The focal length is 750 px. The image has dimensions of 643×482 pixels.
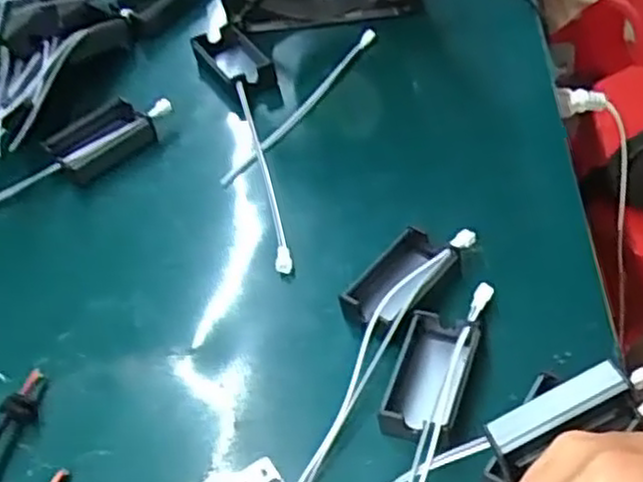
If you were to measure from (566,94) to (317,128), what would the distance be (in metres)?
0.18

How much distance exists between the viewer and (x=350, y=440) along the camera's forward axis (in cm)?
29.4

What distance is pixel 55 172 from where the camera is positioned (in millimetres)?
410

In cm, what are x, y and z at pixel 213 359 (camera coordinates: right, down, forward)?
(-4.6, 5.2, 32.9)

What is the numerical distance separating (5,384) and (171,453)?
0.08m

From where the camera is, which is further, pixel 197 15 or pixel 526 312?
pixel 197 15

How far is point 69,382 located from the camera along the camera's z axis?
331 mm

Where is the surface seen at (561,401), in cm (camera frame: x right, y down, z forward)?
(8.2, 5.5, 24.5)

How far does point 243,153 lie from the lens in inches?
16.39

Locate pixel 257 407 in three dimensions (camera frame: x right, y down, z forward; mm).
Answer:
(-26, 69, 310)

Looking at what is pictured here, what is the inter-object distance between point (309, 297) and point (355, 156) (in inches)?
3.90

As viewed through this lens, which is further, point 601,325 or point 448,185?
point 448,185

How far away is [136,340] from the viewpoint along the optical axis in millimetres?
343

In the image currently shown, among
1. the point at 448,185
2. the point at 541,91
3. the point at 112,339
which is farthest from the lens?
the point at 541,91

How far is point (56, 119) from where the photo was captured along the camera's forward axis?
42.7 centimetres

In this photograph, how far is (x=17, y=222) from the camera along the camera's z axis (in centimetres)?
40.0

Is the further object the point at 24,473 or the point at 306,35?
the point at 306,35

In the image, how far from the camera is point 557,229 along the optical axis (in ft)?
1.11

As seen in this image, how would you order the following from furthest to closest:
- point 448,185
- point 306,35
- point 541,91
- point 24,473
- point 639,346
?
point 639,346, point 306,35, point 541,91, point 448,185, point 24,473

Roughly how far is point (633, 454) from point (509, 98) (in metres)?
0.27

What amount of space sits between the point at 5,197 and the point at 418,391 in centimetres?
23.8

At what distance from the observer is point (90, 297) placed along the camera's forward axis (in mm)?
363

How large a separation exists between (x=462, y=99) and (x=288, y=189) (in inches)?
4.80
